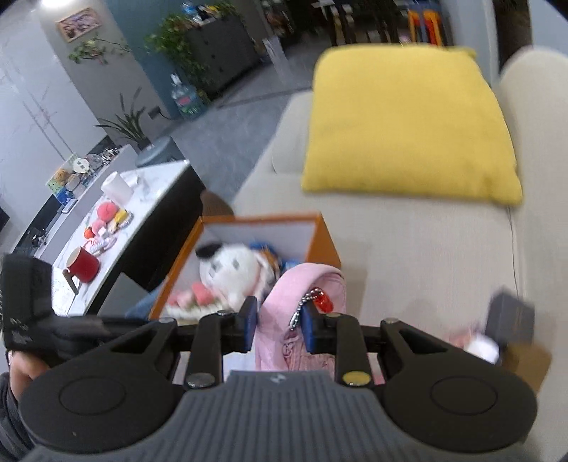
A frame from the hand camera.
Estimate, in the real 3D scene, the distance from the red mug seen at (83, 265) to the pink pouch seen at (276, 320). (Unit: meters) roughly 0.80m
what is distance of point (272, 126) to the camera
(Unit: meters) That's 1.79m.
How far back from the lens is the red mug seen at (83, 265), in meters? I'd estimate 0.65m.
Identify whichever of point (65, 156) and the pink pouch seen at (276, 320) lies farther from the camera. Probably point (65, 156).
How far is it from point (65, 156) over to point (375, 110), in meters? Looks like 2.55m.
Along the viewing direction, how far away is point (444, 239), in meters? It's 0.37m away.
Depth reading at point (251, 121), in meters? That's 2.01m.
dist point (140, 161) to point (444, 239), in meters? About 1.36m.
